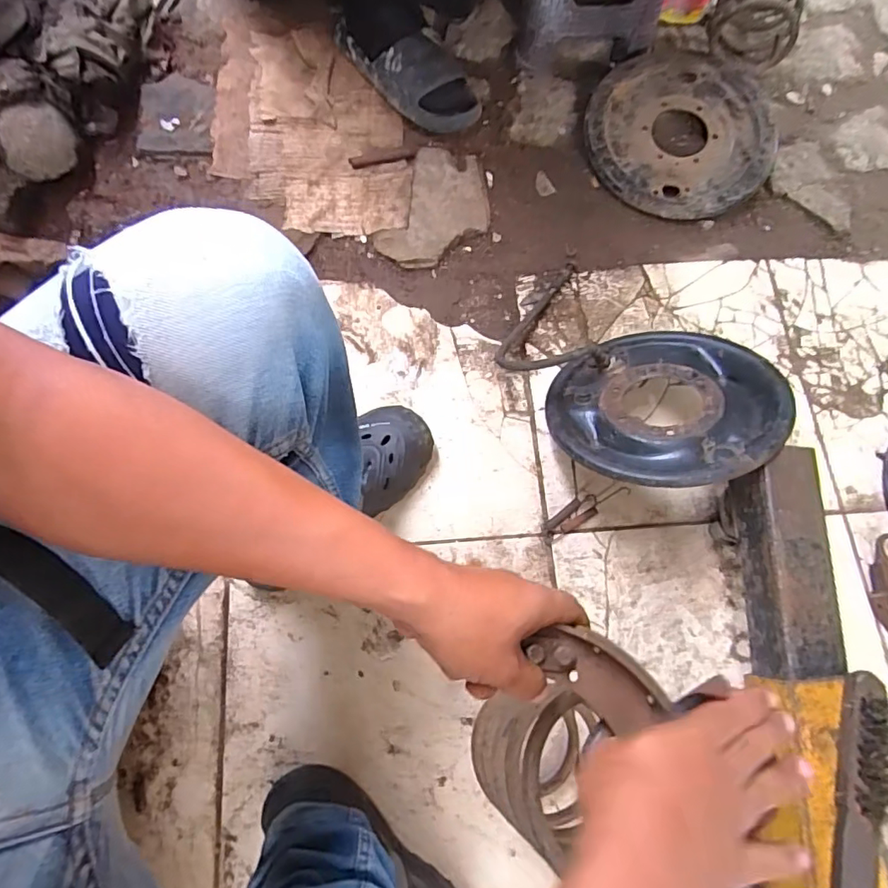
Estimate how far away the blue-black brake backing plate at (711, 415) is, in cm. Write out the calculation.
Opposite edges: (545, 410), (796, 410)
True size ≈ 30.9 cm
Size in pixels = 796 - 545 = 251 px
Focal length ≈ 540 px
Distance from the camera = focal length * true size / size in pixels = 540 * 30.9 / 251 = 66.5 cm
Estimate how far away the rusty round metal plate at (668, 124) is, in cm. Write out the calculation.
Opposite edges: (583, 134), (776, 134)
True size ≈ 31.9 cm
Size in pixels = 776 - 583 = 193 px
Distance from the camera = focal length * true size / size in pixels = 540 * 31.9 / 193 = 89.3 cm
